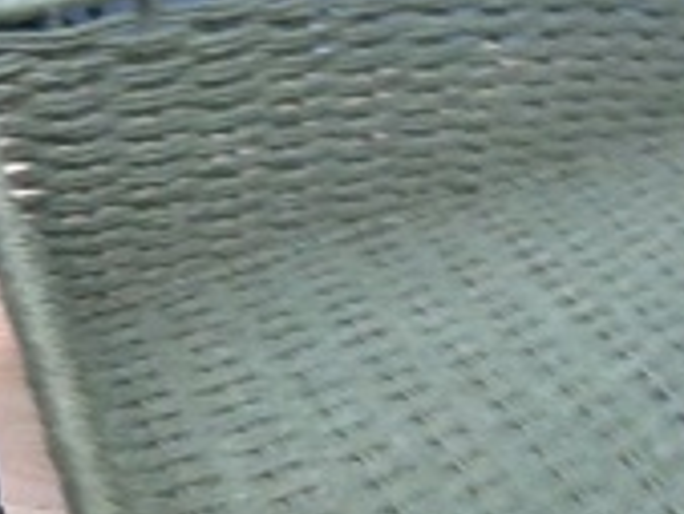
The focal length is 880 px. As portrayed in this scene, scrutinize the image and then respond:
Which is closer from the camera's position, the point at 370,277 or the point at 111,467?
the point at 111,467

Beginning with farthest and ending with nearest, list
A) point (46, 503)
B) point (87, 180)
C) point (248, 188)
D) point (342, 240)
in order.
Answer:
point (342, 240) > point (248, 188) > point (87, 180) > point (46, 503)

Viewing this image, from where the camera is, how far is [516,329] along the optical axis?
319mm

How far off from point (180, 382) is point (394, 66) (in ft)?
0.44

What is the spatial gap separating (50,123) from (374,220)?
13.9 centimetres

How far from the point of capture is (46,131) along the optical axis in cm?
26.9

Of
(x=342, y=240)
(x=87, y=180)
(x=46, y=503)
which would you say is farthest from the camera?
(x=342, y=240)

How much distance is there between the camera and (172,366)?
299 mm

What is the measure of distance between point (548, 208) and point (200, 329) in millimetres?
156

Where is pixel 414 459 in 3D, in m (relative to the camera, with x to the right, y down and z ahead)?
(0.023, 0.064, 0.274)

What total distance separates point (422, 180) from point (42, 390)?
9.22 inches

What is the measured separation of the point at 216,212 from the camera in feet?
1.04

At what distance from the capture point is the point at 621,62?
1.224 feet

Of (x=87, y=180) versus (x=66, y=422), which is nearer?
(x=66, y=422)

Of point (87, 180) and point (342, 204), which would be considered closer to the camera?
point (87, 180)

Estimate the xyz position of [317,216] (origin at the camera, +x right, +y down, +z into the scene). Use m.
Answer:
(-0.010, -0.015, 0.344)

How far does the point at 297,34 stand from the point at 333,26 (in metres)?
0.01

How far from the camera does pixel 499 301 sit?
329 mm

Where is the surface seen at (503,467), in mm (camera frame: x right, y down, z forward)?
(50, 66, 273)

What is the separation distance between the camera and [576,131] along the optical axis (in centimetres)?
38.7

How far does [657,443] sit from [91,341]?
0.19 metres

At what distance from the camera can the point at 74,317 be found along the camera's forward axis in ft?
1.03

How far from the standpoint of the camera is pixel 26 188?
27.8 cm
